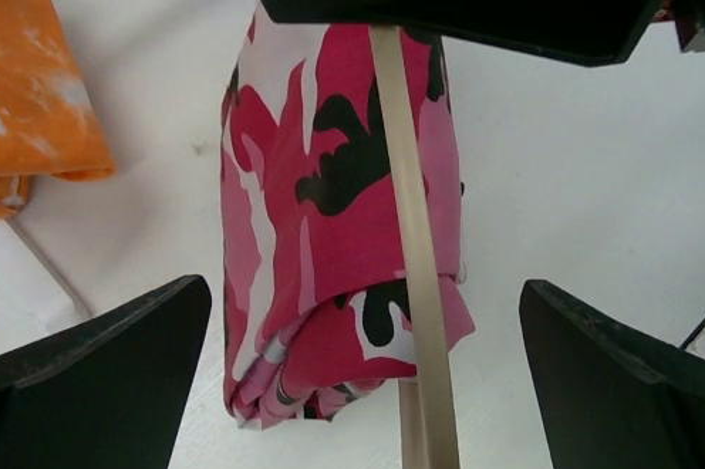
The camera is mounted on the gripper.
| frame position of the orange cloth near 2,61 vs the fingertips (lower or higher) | higher |
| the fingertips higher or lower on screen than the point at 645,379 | higher |
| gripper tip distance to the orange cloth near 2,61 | 32.6 centimetres |
